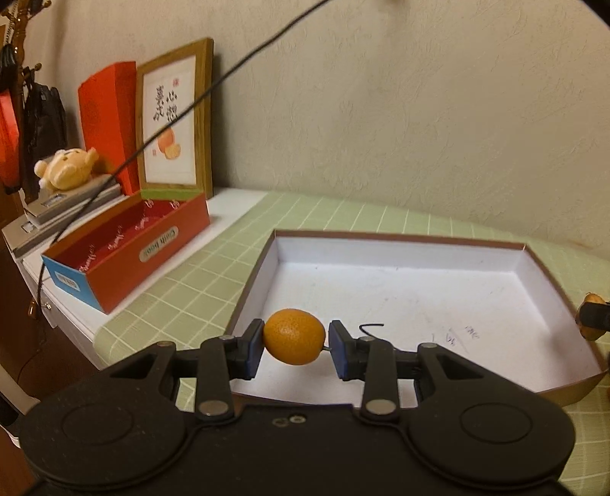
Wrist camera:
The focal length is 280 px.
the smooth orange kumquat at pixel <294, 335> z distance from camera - 14 centimetres
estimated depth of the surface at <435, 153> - 42 centimetres
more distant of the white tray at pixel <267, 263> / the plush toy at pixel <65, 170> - the plush toy
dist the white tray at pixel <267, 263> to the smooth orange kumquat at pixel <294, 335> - 17 centimetres
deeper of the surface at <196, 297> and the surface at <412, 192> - the surface at <412, 192>
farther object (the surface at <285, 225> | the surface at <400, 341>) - the surface at <285, 225>
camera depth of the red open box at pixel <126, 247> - 29 centimetres
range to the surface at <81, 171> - 57 centimetres
